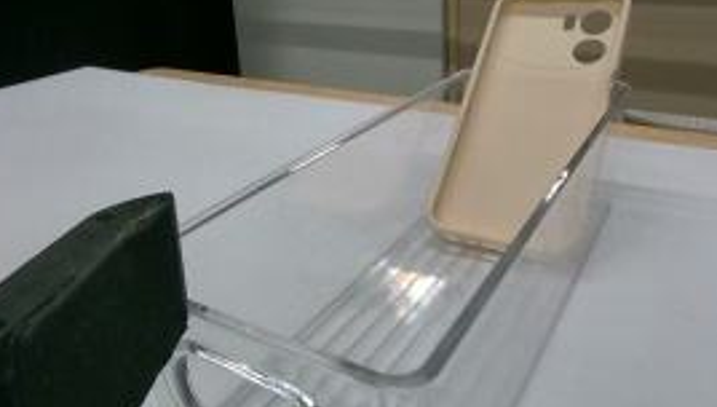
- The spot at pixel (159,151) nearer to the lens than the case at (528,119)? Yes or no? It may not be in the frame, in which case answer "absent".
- No.
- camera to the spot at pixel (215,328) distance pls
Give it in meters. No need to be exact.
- I'd say 0.15 m.
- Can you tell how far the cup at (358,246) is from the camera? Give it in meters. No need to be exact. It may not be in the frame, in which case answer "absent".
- absent
